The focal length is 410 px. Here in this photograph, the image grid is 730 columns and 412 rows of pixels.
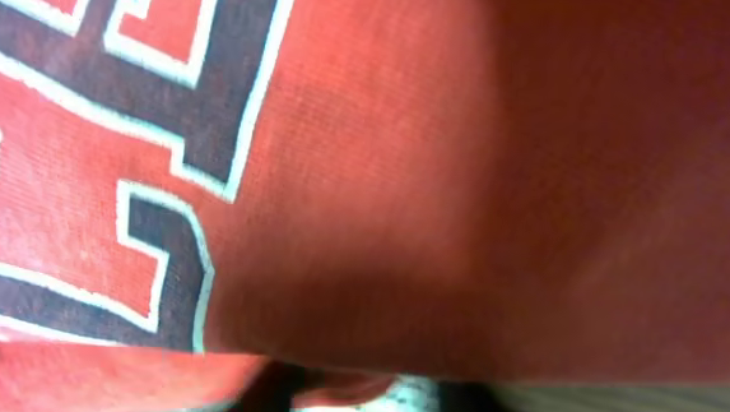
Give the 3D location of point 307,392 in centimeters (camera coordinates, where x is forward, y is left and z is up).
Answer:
(9.4, 1.3, -4.3)

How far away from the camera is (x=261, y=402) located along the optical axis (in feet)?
0.201

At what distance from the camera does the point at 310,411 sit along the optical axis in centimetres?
9.7

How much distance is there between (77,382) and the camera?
0.340 feet

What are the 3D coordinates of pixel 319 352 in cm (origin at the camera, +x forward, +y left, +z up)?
(9.1, 1.0, -3.2)

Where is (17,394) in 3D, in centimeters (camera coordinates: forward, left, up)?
(10.7, 9.1, -5.0)

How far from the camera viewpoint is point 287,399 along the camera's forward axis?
6.4 cm

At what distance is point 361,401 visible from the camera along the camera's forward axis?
9.6 cm

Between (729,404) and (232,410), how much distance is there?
0.338 ft

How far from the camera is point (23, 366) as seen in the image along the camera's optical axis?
0.347 feet

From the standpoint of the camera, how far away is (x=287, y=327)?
0.297ft

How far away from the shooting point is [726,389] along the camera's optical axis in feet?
0.289

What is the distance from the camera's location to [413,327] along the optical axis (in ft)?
0.290
